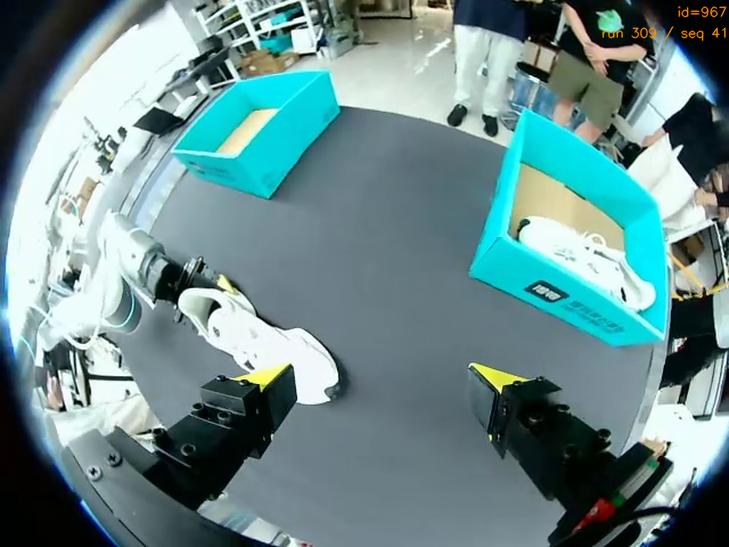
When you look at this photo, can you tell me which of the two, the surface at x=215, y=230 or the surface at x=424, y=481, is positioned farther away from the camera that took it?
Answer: the surface at x=215, y=230
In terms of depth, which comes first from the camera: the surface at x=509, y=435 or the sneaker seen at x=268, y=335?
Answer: the surface at x=509, y=435
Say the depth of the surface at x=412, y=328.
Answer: roughly 35.3 centimetres
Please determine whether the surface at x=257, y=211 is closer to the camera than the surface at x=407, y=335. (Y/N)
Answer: N
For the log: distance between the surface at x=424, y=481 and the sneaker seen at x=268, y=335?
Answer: roughly 33.8 centimetres
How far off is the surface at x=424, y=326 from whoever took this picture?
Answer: roughly 35.2 centimetres
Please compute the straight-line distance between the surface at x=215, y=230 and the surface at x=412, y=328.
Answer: roughly 47.6 centimetres
